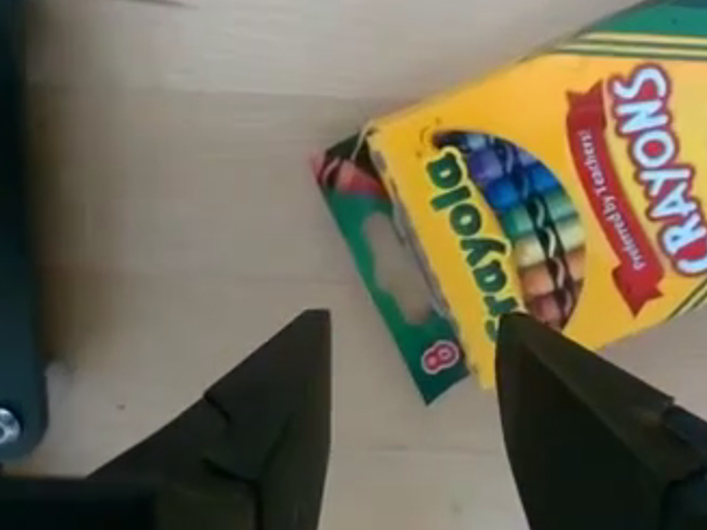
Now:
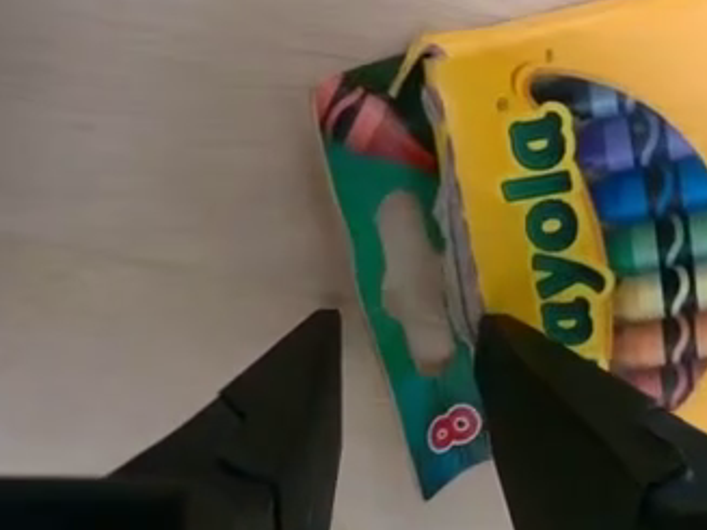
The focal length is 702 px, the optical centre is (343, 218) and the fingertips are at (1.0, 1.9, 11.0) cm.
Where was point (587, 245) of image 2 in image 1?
[489, 227]
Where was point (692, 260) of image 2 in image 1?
[553, 222]
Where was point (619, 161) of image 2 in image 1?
[494, 173]
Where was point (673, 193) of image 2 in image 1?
[530, 185]
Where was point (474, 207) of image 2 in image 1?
[416, 218]
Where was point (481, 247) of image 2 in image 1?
[426, 242]
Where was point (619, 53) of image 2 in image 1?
[479, 112]
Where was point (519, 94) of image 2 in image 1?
[427, 145]
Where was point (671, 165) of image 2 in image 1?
[525, 169]
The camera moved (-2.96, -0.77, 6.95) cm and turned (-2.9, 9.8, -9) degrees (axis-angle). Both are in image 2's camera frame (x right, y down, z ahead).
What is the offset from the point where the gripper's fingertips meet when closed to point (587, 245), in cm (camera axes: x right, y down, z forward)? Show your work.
Match in image 1: (489, 227)
Lens distortion: small
With the camera's turn undone = (489, 227) rotated by (2.9, -9.8, 9) degrees = (367, 205)
Parallax in x = 367 - 587 = -220 px
Pixels from centre = 367 - 343 = 24 px
Depth = (focal length × move right - pixels from centre × move ahead) / parallax = (702 × (-2.96) - 24 × 6.95) / (-220) = (-2077.92 - 166.8) / (-220) = -2244.72 / (-220) = 10.2 cm
Right of the camera = (x - centre x) × depth / focal length = (587 - 343) × 10.2 / 702 = 3.5 cm
Down from the camera = (y - centre y) × depth / focal length = (245 - 218) × 10.2 / 702 = 0.4 cm
From the fingertips = (right, down, depth) - fingertips = (3.5, 0.4, 10.2) - (1.0, 1.9, 11.0) = (2.5, -1.5, -0.8) cm
Between the fingers? maybe
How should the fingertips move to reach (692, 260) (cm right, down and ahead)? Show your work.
Match in image 1: (553, 222)
Lens distortion: small
With the camera's turn undone = (553, 222) rotated by (2.9, -9.8, 9) degrees = (427, 209)
Parallax in x = 427 - 692 = -265 px
Pixels from centre = 427 - 343 = 84 px
Depth = (focal length × move right - pixels from centre × move ahead) / parallax = (702 × (-2.96) - 84 × 6.95) / (-265) = (-2077.92 - 583.8) / (-265) = -2661.72 / (-265) = 10.0 cm
Right of the camera = (x - centre x) × depth / focal length = (692 - 343) × 10.0 / 702 = 5.0 cm
Down from the camera = (y - centre y) × depth / focal length = (260 - 218) × 10.0 / 702 = 0.6 cm
From the fingertips = (right, down, depth) - fingertips = (5.0, 0.6, 10.0) - (1.0, 1.9, 11.0) = (4.0, -1.3, -1.0) cm
Between the fingers? maybe
